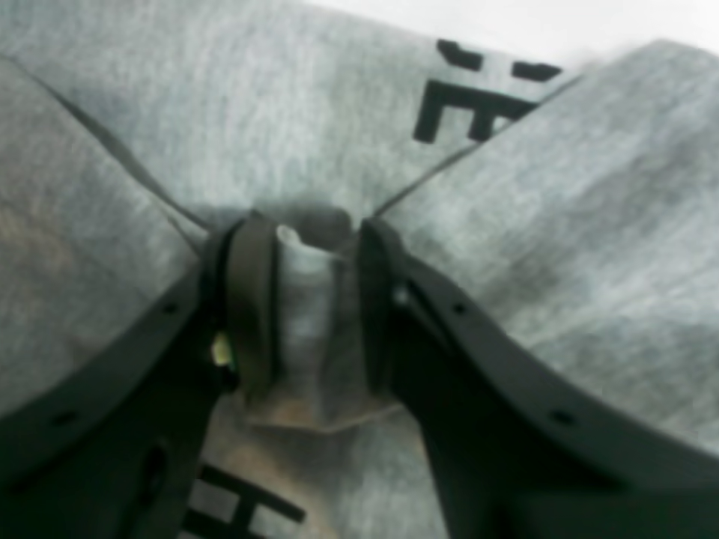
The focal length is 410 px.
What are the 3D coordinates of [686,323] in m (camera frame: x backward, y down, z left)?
(-0.115, 0.014, -0.084)

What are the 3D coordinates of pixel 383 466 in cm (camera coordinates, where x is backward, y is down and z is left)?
(-11.3, 5.4, -0.6)

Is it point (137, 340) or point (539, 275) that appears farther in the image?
point (539, 275)

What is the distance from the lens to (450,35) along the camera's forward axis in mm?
141

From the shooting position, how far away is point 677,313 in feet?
0.379

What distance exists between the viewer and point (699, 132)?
11.6 centimetres

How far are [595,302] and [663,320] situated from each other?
0.059ft

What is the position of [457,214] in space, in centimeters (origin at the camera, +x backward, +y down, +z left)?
(-11.7, -1.5, -2.7)

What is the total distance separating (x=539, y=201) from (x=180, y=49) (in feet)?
0.389

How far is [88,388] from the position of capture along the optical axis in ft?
0.189

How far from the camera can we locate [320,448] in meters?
0.113

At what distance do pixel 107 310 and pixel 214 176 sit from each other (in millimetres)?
52

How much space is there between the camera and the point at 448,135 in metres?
0.131

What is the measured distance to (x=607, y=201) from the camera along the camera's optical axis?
116mm

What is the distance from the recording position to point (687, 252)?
4.50 inches

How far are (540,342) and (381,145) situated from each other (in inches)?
2.75

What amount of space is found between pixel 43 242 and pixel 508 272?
0.450ft

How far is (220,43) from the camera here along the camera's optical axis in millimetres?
126

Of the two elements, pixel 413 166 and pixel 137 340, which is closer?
pixel 137 340

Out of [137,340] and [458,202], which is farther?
[458,202]

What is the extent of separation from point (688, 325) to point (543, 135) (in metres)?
0.062
